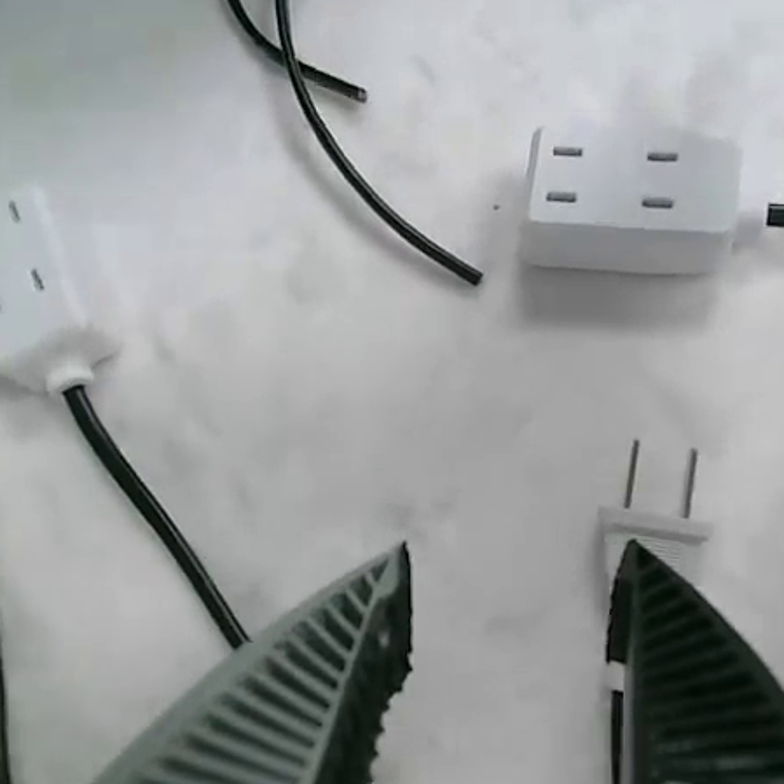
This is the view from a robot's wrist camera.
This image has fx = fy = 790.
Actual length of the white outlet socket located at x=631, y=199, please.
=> approx. 47 millimeters
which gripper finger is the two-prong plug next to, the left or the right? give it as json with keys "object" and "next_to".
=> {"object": "two-prong plug", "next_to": "right gripper finger"}
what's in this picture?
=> a gripper's two dark ribbed fingers reach over a white surface with white outlet blocks, a two-prong plug and some black cables on it.
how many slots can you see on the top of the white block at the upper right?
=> four slots
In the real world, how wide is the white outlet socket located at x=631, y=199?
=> approx. 31 millimeters
